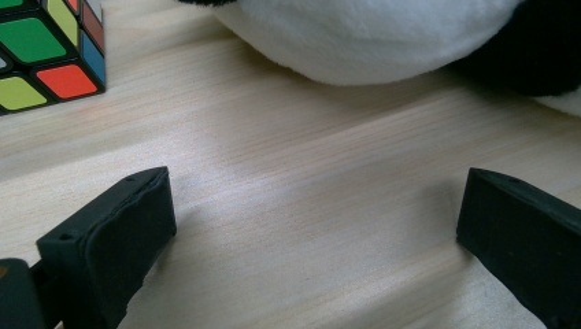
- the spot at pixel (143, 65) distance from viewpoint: 5.1 in
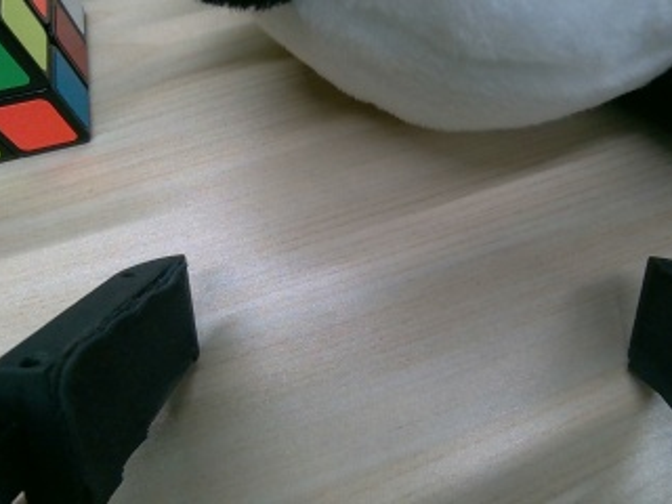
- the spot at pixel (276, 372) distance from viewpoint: 3.8 in
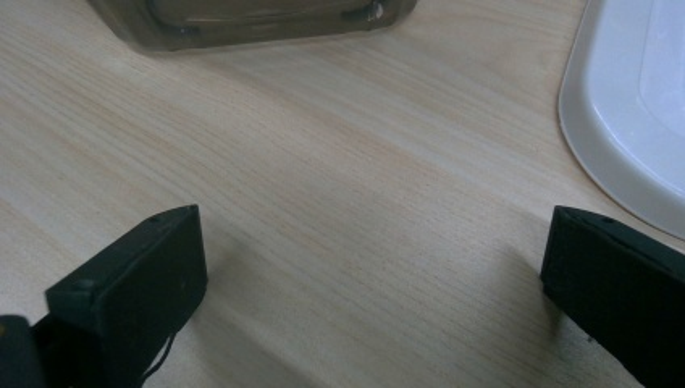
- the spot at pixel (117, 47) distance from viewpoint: 5.4 in
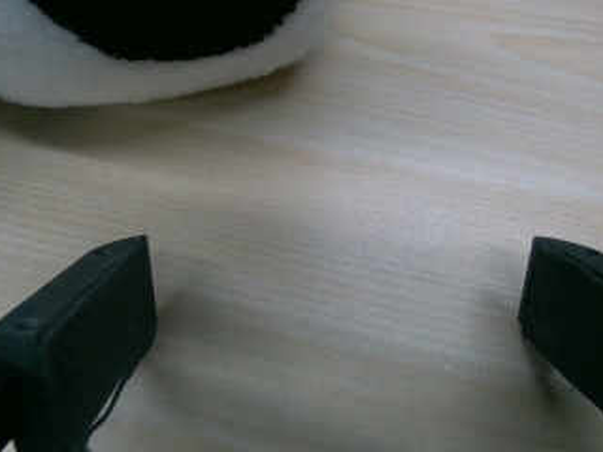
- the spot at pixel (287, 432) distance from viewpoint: 3.5 in
